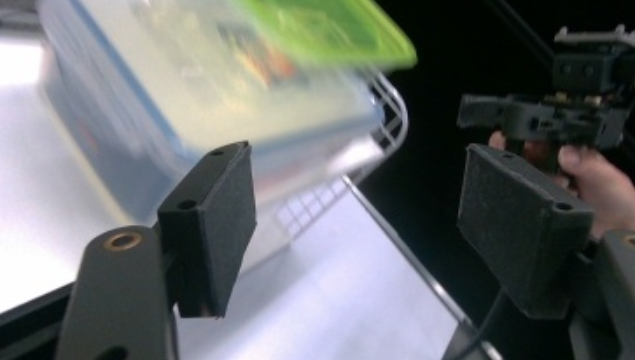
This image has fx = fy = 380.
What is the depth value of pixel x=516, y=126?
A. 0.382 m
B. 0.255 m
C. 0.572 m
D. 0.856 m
B.
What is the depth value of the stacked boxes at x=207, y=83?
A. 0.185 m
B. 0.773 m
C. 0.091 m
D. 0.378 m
A.
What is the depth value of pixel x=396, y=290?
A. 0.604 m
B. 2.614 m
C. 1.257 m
A.
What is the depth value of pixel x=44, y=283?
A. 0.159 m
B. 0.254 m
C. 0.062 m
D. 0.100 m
A.
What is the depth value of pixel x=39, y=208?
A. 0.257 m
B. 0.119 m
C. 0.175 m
C.
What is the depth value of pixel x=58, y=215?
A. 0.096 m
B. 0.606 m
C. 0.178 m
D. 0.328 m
C.
